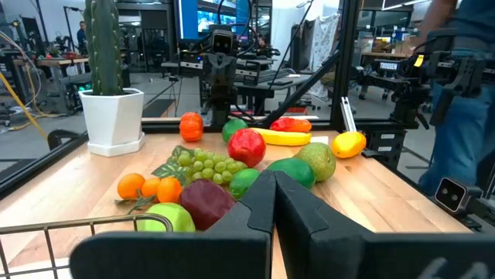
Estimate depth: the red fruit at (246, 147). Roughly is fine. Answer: Estimated at 499 millimetres.
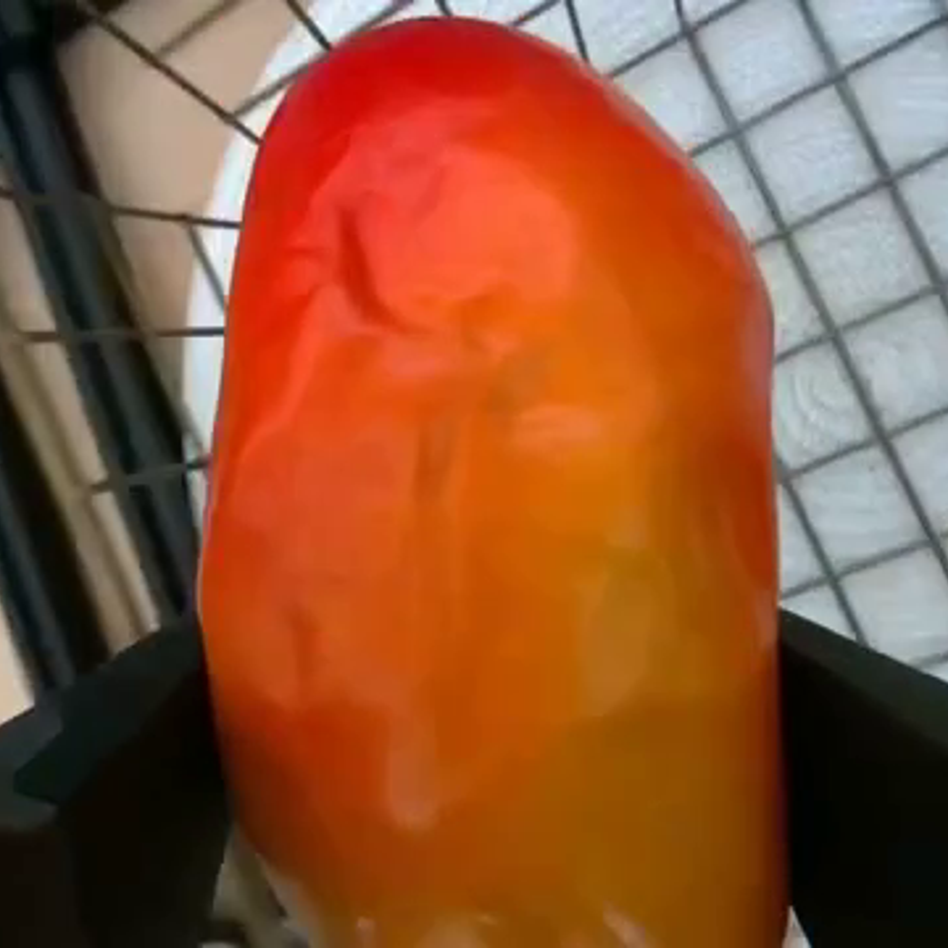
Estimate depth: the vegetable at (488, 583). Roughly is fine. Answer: Estimated at 70 millimetres.
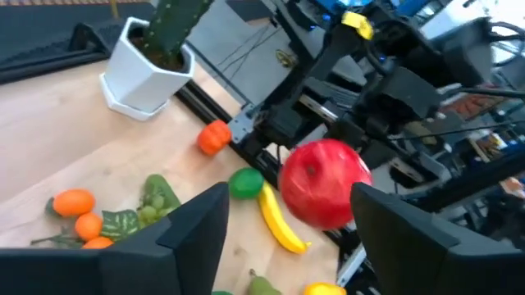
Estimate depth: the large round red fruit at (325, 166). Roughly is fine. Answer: Estimated at 209 millimetres.
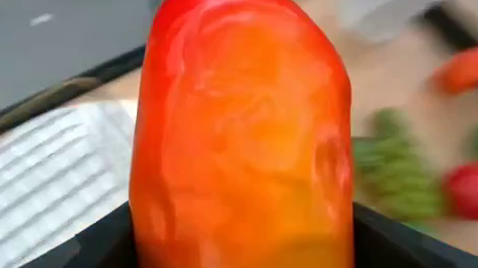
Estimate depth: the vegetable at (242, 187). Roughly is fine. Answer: Estimated at 70 millimetres.
